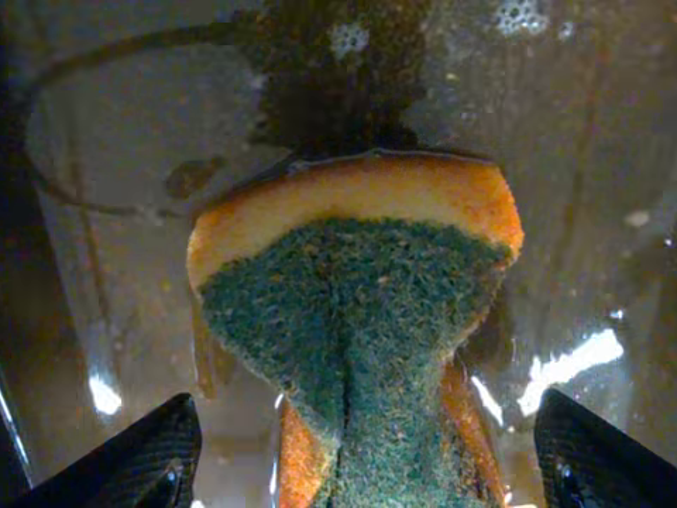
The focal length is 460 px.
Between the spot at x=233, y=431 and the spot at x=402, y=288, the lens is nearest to the spot at x=402, y=288.
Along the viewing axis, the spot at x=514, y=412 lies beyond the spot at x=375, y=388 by 3 cm.
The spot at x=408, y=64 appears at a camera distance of 8 cm.
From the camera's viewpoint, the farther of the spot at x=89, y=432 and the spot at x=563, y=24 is the spot at x=89, y=432.
